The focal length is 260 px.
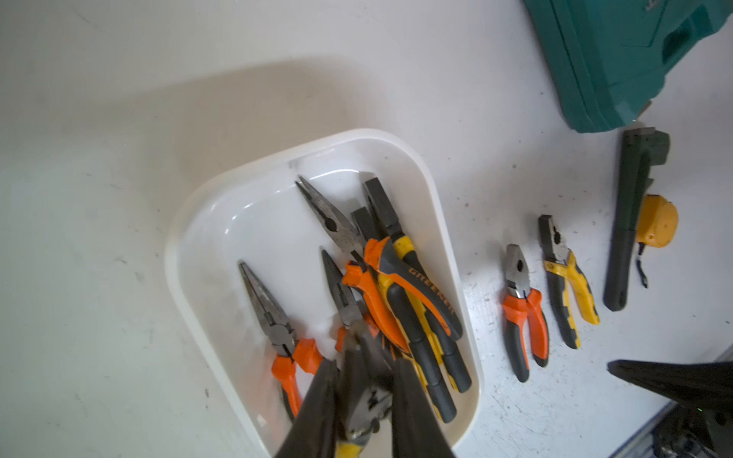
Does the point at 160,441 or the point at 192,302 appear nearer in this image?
the point at 192,302

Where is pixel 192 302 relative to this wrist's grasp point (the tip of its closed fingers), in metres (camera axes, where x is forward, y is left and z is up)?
(0.043, 0.094, 0.012)

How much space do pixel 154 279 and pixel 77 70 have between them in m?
0.131

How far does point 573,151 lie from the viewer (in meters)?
0.300

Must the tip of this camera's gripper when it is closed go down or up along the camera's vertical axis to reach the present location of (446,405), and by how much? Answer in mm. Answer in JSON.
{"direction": "down", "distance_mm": 82}

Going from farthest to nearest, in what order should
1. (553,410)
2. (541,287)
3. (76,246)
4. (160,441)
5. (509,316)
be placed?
(553,410)
(541,287)
(509,316)
(160,441)
(76,246)

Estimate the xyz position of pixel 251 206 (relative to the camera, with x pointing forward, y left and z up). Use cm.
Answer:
(19.5, 8.7, 1.5)

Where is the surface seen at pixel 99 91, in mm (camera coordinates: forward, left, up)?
(162, 169, 81)

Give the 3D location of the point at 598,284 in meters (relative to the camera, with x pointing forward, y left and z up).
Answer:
(0.346, -0.317, -0.073)

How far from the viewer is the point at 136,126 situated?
17.0cm

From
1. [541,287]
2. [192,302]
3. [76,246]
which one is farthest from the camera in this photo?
[541,287]

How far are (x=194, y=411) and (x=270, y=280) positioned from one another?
0.113 meters

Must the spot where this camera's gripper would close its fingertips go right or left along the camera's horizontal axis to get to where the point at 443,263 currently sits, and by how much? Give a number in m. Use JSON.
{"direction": "right", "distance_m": 0.058}

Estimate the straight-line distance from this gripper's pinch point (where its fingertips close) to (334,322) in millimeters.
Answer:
138

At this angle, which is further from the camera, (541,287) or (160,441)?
(541,287)

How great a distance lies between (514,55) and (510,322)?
26.5 centimetres

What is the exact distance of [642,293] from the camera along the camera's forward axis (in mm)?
382

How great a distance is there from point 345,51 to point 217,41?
0.305ft

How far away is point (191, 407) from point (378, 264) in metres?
0.182

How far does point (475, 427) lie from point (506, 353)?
90 millimetres

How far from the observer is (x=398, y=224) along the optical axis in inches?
8.28

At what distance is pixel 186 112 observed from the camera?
178mm

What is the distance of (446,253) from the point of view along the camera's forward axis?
181mm

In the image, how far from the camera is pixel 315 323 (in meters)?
0.222

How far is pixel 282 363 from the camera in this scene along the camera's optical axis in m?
0.201

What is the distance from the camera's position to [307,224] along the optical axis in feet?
0.690

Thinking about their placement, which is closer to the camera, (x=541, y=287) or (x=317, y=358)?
(x=317, y=358)
